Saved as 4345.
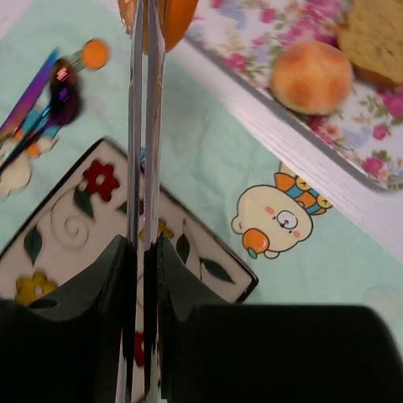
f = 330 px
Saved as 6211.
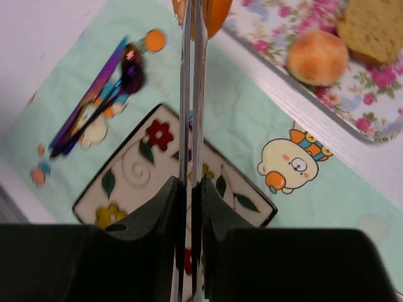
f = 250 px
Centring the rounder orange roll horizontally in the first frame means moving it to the left.
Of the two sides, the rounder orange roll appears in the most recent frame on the right.
